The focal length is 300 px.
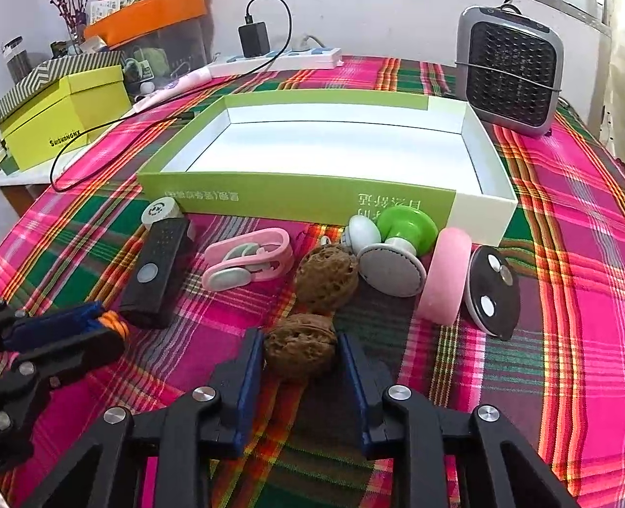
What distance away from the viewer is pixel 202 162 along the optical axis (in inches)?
9.61

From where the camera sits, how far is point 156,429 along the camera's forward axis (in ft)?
0.207

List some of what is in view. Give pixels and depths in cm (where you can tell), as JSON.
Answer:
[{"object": "pink-and-green plaid tablecloth", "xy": [592, 324]}, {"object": "pink plastic clip", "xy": [251, 261], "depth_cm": 14.5}]

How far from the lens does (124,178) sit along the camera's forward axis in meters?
0.257

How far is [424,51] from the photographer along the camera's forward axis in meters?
0.485

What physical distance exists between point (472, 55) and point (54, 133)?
0.612 metres

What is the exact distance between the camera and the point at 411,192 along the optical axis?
5.85 inches

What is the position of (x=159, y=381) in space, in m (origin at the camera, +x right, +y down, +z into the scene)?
(-0.073, 0.061, 0.121)

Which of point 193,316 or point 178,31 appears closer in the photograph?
point 193,316

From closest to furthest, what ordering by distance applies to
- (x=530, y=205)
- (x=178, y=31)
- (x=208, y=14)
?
1. (x=530, y=205)
2. (x=178, y=31)
3. (x=208, y=14)

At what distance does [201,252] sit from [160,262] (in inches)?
1.32

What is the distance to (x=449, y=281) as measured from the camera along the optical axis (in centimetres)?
11.9

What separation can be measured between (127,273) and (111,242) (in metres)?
0.047

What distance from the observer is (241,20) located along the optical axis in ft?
1.740

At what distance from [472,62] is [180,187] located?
294 millimetres

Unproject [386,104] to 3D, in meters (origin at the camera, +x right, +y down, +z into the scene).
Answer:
(0.069, -0.138, 0.247)

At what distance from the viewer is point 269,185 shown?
0.166 m

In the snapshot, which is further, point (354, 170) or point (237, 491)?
point (354, 170)
